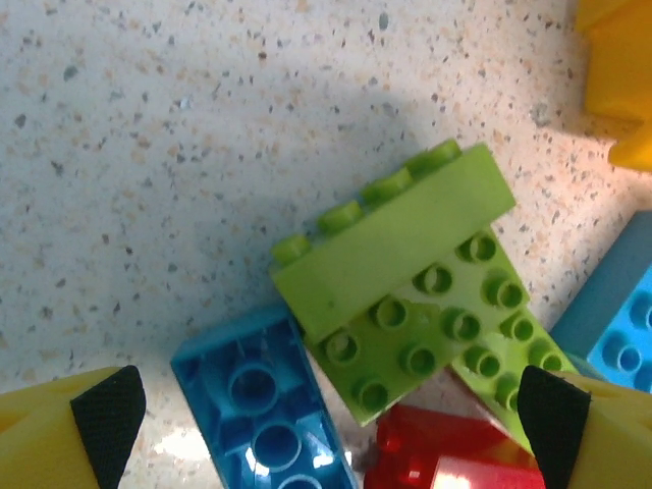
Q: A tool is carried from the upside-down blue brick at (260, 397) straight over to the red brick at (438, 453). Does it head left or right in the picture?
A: Right
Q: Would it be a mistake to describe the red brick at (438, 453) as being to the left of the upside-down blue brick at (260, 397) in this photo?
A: Yes
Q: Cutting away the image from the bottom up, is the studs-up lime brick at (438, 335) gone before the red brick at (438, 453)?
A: No
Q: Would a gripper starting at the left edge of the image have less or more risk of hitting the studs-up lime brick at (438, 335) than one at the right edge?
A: Less
